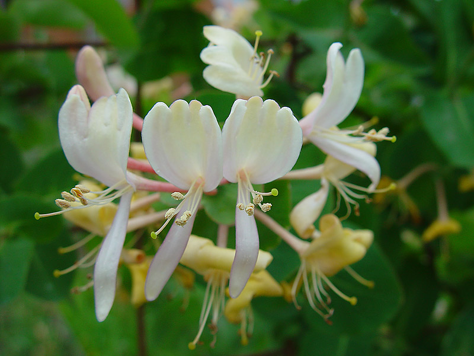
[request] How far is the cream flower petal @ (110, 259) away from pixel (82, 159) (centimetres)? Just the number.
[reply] 1.7
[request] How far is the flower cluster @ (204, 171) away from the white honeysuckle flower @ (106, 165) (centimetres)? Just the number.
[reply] 1.6
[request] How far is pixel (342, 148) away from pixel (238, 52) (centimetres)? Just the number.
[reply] 2.6
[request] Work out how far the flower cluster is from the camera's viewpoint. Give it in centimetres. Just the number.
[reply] 10.1
